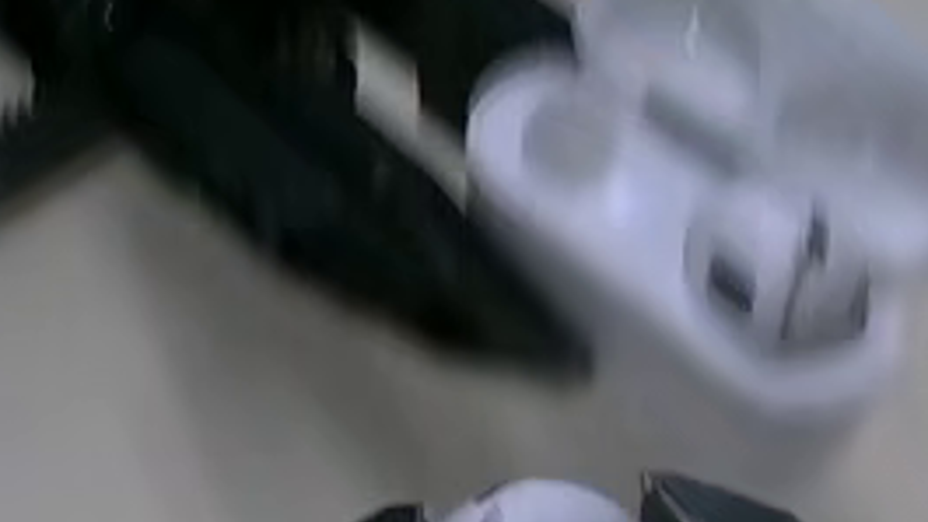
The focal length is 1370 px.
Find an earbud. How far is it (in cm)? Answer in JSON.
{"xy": [779, 271], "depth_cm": 14.0}
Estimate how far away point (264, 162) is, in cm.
16.8
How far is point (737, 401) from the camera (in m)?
0.141
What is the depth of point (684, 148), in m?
0.155
